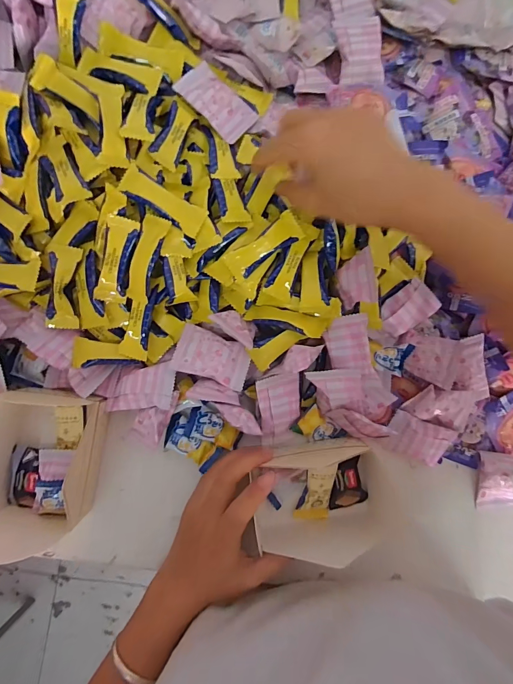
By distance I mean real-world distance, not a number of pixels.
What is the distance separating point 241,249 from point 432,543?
0.34 metres

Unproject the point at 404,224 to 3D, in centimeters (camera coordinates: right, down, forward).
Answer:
(9.6, -7.6, 23.2)

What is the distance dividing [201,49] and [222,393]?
0.31 meters

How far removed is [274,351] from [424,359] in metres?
0.13

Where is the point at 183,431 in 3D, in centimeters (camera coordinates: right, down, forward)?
(-6.6, 8.1, 32.5)

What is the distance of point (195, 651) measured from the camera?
0.830 ft

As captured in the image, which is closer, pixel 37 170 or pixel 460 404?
pixel 37 170

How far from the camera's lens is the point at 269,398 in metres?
0.32

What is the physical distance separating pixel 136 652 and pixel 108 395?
8.33 inches

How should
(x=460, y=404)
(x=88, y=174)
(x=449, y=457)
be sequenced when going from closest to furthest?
(x=88, y=174) < (x=460, y=404) < (x=449, y=457)

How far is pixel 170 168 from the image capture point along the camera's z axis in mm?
298

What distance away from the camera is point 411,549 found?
0.35 metres

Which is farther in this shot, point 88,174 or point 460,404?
point 460,404

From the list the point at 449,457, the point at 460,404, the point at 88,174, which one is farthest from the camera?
the point at 449,457

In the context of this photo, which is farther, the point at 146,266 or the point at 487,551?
the point at 487,551

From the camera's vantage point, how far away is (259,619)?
0.856 feet

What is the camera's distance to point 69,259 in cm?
29.4

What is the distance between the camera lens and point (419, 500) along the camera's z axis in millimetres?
355

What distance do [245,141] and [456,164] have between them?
19.7 cm

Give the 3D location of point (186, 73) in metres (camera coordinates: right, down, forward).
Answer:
(-0.061, -0.233, 0.311)

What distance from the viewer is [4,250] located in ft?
0.95

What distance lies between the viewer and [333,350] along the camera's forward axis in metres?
0.31

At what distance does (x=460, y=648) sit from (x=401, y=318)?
22.3cm
